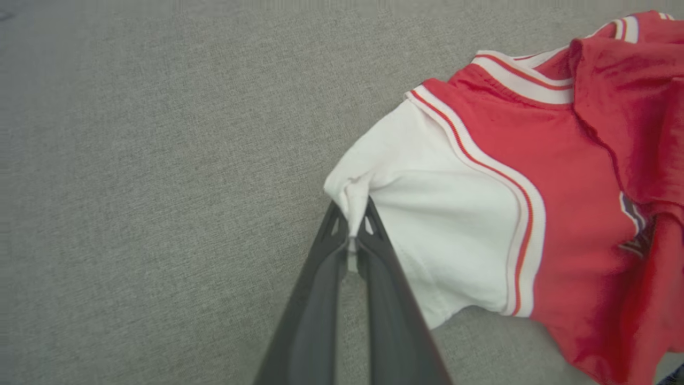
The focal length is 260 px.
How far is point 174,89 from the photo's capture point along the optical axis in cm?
18.3

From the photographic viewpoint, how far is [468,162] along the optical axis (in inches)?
6.09

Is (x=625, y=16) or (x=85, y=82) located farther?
(x=625, y=16)

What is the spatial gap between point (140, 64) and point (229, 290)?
0.589 ft

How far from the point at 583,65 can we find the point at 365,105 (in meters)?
0.156

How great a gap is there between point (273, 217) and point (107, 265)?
10.1cm

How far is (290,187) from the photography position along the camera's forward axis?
0.165 m

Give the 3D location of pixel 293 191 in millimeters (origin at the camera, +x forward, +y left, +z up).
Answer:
(165, 30, -4)

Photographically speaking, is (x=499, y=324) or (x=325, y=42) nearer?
(x=499, y=324)

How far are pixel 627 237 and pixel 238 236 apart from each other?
23.8cm

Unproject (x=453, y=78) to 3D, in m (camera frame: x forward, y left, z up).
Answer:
(0.187, -0.081, 0.077)

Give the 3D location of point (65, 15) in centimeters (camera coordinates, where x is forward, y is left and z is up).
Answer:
(21.3, 24.5, 15.0)

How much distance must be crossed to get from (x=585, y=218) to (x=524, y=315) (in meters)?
0.068

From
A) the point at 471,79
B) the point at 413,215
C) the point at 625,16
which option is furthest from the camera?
the point at 625,16

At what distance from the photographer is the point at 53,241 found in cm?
15.0

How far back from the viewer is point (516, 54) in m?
0.204

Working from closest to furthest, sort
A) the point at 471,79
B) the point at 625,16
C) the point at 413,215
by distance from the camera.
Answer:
the point at 413,215
the point at 471,79
the point at 625,16

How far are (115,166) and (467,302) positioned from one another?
231 millimetres

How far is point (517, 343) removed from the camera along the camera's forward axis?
15.2cm

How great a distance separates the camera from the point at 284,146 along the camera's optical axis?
173mm

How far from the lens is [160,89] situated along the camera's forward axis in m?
0.183

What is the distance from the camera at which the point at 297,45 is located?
0.198 metres

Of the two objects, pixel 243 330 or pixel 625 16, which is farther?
pixel 625 16
